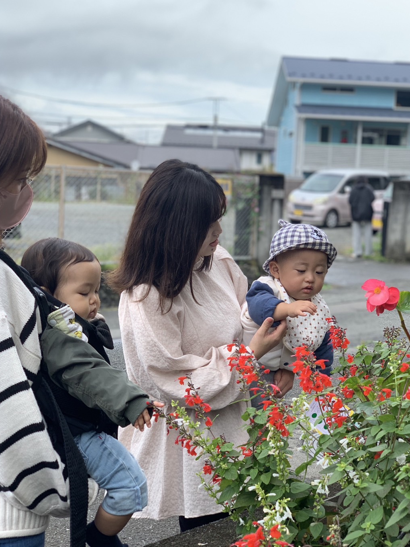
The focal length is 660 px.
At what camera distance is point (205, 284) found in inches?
93.7

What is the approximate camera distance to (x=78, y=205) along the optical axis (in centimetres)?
937

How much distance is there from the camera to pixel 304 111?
109 ft

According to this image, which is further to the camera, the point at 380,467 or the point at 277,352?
the point at 277,352

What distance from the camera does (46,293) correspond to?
5.94 ft

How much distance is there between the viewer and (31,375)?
61.0 inches

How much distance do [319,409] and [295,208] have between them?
17856 millimetres

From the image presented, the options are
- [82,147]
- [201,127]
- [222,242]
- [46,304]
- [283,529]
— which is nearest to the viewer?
[283,529]

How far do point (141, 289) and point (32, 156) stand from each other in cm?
75

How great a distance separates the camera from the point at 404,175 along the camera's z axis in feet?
115

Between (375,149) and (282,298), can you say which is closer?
(282,298)

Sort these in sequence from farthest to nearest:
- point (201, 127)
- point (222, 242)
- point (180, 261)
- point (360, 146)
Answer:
point (201, 127) → point (360, 146) → point (222, 242) → point (180, 261)

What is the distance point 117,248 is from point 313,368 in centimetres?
807

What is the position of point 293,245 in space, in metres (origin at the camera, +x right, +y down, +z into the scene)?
(0.31, -0.10, 2.35)

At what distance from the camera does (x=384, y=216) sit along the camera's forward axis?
13.2 metres

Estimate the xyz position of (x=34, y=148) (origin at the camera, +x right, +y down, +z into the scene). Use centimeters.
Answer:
(-39, -29, 153)

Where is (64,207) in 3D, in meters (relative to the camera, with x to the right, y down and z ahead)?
(-1.94, -0.92, 9.19)

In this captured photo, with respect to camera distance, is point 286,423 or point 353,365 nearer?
point 286,423

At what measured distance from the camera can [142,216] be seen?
87.3 inches

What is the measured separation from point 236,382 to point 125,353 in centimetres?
39

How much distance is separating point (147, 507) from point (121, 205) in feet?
25.6

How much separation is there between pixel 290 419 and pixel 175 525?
167cm

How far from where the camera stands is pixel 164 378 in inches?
84.1
